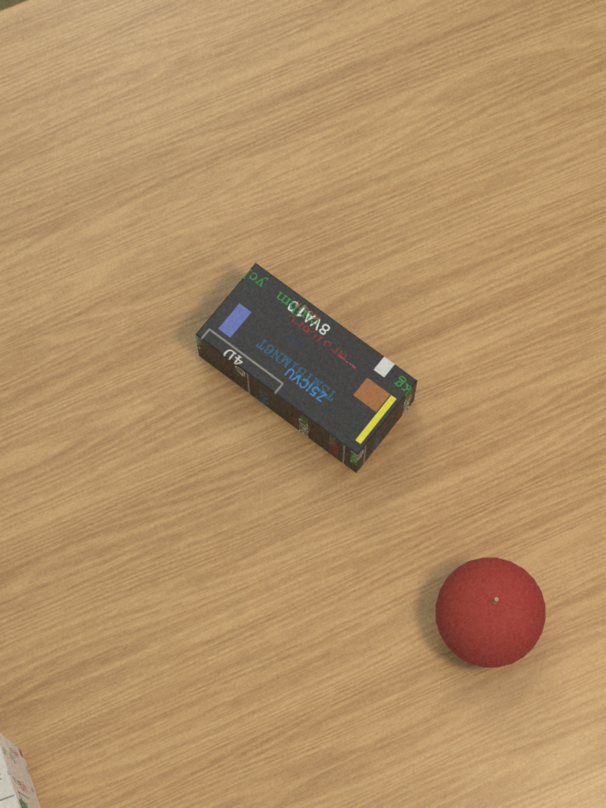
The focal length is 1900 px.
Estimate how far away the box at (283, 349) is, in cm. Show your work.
Actual span ~ 14.1 cm
Opposite edges: (221, 303), (390, 429)
Apparent span = sqrt((390 - 221)**2 + (429 - 303)**2) = 211 px
Distance from the camera = focal length * actual span / apparent span = 1900 * 14.1 / 211 = 127.0 cm
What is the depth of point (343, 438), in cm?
124.9
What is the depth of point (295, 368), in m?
1.263
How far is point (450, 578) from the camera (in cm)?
122.1
